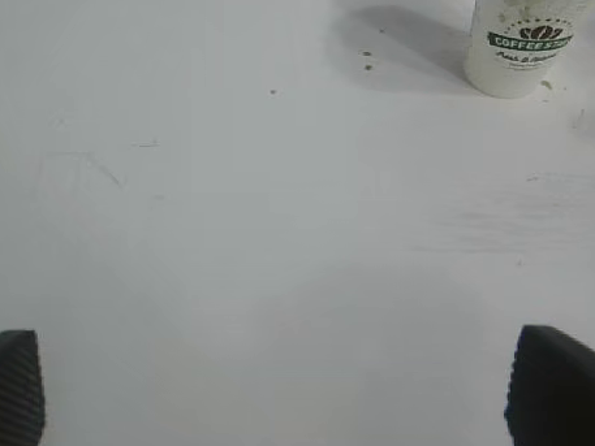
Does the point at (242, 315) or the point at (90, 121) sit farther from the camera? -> The point at (90, 121) is more distant.
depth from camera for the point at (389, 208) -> Its depth is about 41.6 cm.
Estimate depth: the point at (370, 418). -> Its depth is about 35.0 cm.
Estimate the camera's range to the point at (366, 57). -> That's 48.1 cm.
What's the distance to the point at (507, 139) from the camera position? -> Somewhere near 44.6 cm.
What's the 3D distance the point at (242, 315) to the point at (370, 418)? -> Looks like 8.8 cm.
